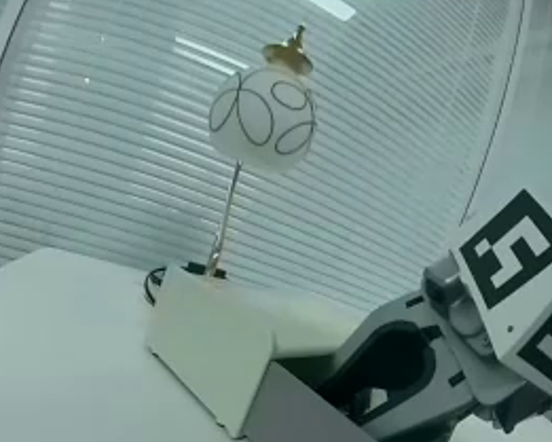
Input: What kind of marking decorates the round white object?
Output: Dark looping, oval outlines
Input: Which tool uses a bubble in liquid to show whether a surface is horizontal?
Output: A spirit level
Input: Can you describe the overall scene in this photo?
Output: A round ornament-like object with a gold top sits above a thin metal rod, next to a pale boxy object on a white surface. Part of a grey robotic mechanism with black-and-white square markers comes in from the right. Horizontal blinds behind glass fill the background.
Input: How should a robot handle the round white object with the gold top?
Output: Gently, as it may be fragile
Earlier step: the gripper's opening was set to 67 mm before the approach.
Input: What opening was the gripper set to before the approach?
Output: The gripper's opening was set to 67 mm.
Input: Depth to the point at (28, 379), please. Use a full sentence.
Output: From the lens, the point at (28, 379) is about 15.7 centimetres away.
Input: Could you estimate how far the point near (212, 345) is from the camera? Use a full sentence.
Output: From the look of it, the point near (212, 345) is 20.7 centimetres from the camera.
